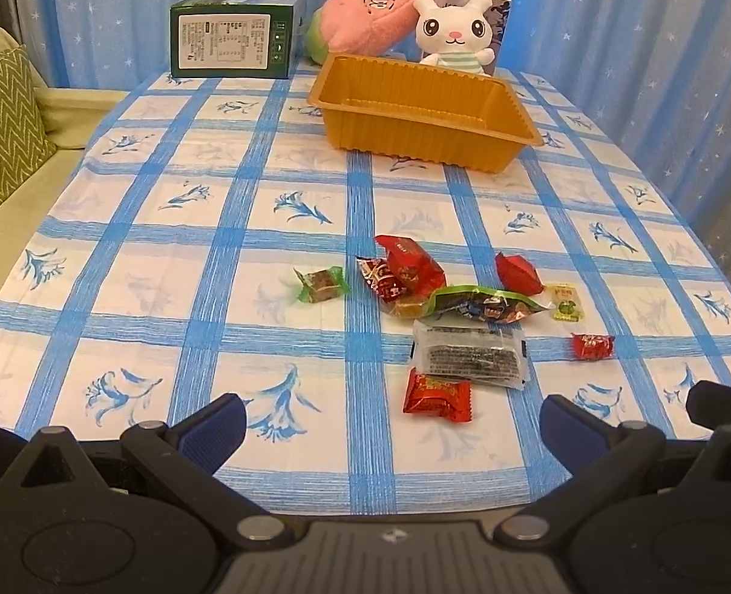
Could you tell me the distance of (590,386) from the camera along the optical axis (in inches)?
12.78

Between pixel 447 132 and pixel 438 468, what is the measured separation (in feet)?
1.18

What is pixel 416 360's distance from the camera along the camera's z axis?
311 millimetres

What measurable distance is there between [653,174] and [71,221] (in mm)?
1245

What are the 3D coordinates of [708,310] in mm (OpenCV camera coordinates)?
(385, 18, 403)

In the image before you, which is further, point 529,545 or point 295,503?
point 295,503

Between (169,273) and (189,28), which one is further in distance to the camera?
(189,28)

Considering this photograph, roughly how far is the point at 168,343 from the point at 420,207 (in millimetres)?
284

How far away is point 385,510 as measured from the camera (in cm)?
25.0

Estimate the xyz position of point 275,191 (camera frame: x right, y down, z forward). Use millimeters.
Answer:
(-94, -108, 454)

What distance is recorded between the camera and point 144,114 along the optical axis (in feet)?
1.79

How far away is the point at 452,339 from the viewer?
0.32 m

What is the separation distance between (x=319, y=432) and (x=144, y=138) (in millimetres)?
441

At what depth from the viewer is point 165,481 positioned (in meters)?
0.07

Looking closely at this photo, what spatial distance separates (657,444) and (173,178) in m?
0.49

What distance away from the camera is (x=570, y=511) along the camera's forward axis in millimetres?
61

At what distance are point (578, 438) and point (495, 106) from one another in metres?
0.60

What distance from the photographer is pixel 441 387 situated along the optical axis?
0.29m

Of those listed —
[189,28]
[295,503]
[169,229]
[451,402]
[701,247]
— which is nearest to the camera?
[295,503]

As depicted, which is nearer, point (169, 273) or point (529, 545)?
point (529, 545)

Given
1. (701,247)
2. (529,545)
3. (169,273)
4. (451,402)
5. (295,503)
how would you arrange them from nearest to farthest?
(529,545), (295,503), (451,402), (169,273), (701,247)

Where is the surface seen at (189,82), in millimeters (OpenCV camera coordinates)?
(-287, -341, 630)

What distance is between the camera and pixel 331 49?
0.65m
